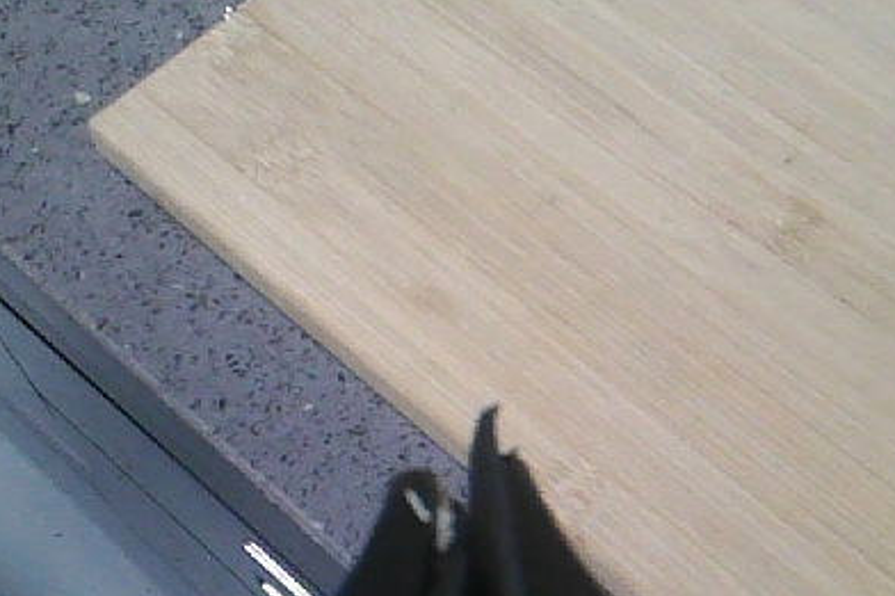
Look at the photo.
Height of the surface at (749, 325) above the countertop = 1.7 cm
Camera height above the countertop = 30.9 cm
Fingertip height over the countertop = 19.3 cm
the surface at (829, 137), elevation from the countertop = 1.7 cm
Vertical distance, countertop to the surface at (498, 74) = 1.6 cm
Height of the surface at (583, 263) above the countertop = 1.7 cm
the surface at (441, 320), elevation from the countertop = 1.6 cm
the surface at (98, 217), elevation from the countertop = 0.0 cm
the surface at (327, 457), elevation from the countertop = 0.0 cm
